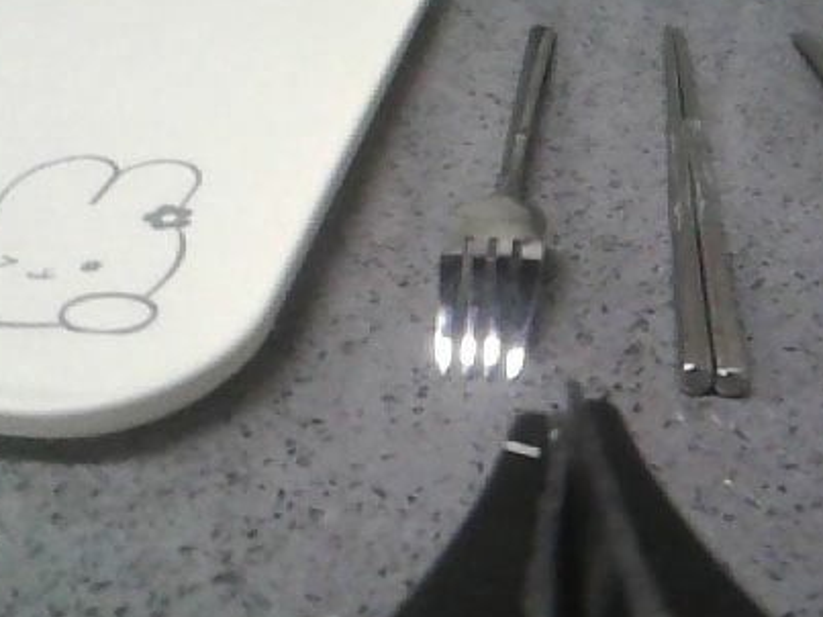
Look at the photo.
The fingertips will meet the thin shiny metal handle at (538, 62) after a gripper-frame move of 1 cm left, 0 cm up and 23 cm forward.
